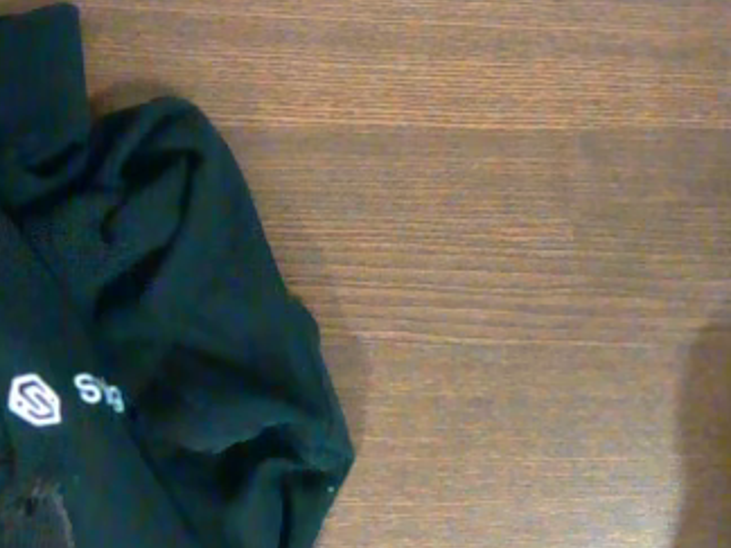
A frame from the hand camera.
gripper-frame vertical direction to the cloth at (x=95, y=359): down
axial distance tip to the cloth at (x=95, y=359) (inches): 6.7
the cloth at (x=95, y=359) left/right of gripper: left
